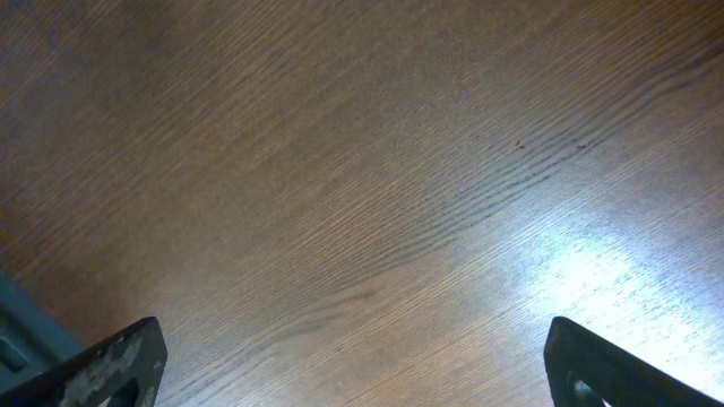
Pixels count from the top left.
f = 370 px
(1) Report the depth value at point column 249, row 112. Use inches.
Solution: 10.3 in
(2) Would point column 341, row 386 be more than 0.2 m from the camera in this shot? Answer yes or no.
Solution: yes
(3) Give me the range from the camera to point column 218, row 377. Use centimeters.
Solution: 31.6 cm
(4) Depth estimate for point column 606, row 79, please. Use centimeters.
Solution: 25.3 cm
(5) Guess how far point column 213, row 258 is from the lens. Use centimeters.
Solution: 29.0 cm
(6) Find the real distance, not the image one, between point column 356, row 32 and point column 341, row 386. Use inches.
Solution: 11.2 in
